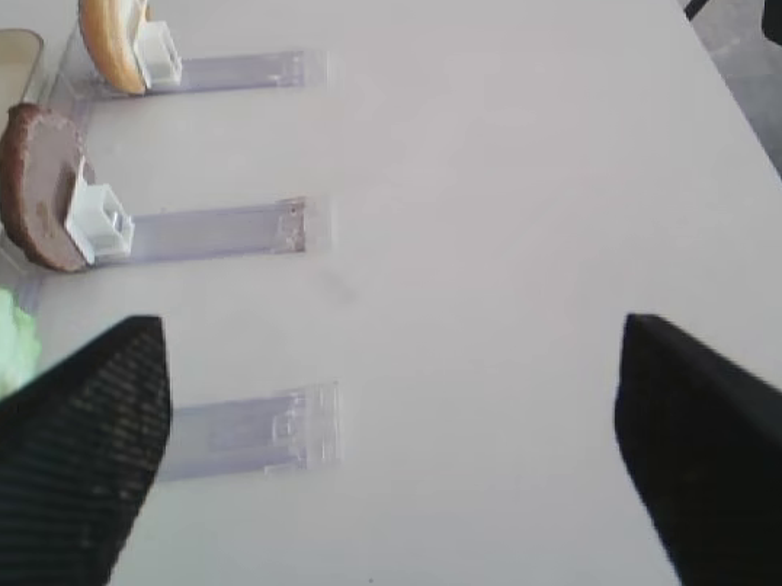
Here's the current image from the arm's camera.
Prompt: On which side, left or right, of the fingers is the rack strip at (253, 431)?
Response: My answer: left.

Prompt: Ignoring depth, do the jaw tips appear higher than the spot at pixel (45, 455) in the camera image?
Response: Yes.

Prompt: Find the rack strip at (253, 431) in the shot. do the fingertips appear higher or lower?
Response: In the shot, the fingertips appear higher than the rack strip at (253, 431).

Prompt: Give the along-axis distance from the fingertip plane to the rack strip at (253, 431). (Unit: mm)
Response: The rack strip at (253, 431) is 174 millimetres ahead.

